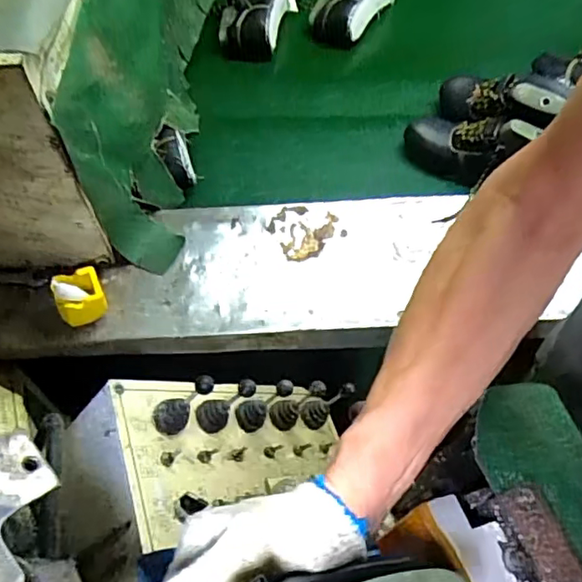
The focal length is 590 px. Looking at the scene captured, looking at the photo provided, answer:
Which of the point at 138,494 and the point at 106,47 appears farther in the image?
the point at 106,47

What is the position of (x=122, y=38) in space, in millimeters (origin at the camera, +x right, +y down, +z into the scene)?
(-252, -378, 910)

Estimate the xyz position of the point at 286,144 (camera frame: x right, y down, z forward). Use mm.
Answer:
(-8, -265, 1087)

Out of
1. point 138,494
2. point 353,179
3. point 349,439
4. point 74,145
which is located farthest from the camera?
point 353,179

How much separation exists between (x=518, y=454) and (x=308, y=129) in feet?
2.707

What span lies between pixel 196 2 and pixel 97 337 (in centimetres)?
77.0

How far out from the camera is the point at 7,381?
2.870 ft

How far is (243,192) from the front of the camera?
1040 millimetres

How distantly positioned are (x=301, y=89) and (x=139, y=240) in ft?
1.716

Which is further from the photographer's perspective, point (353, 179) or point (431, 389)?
point (353, 179)

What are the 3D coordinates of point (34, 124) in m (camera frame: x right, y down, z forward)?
(-0.281, -0.183, 0.668)

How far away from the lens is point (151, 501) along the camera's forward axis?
617mm

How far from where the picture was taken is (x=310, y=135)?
1.107m

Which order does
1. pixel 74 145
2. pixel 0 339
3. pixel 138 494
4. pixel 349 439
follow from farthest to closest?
pixel 0 339
pixel 74 145
pixel 138 494
pixel 349 439

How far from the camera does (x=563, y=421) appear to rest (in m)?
0.464

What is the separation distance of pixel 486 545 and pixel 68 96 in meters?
0.633

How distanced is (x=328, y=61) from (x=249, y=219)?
19.48 inches

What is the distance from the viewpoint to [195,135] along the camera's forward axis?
1044 mm

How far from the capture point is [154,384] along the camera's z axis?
0.702 meters

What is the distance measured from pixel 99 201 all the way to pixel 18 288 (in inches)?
7.53

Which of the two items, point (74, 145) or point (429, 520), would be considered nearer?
point (429, 520)

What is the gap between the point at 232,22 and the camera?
1.169 metres

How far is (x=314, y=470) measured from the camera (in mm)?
779
